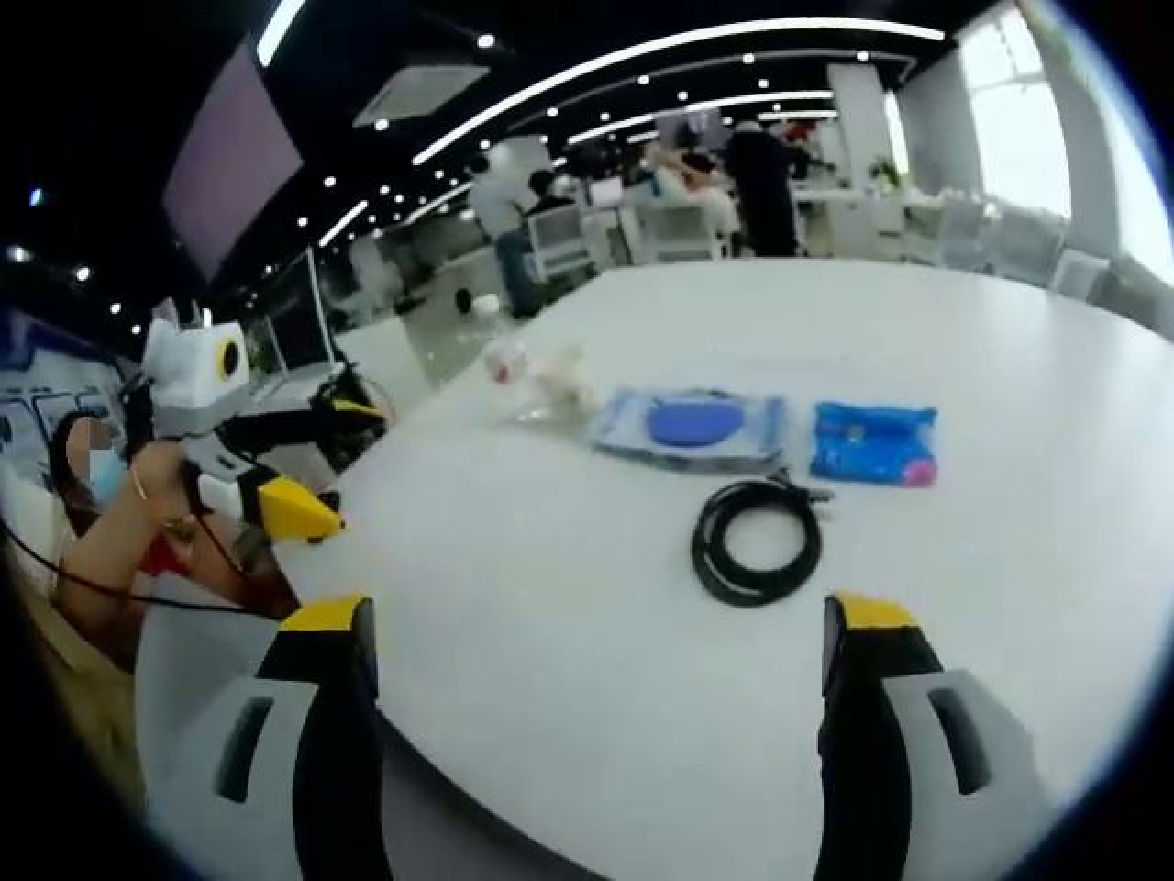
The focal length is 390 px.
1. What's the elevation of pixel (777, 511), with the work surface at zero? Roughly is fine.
It's 0 in up.
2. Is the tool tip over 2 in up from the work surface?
yes
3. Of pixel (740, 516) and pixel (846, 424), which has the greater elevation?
Pixel (846, 424) is higher.
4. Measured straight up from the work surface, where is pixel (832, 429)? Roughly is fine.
It's 1 in up.
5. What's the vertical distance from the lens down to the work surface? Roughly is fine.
It's 10 in up.
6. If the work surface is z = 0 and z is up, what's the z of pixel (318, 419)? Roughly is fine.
Its height is 7 in.
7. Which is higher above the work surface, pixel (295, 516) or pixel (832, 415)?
Pixel (295, 516) is higher.
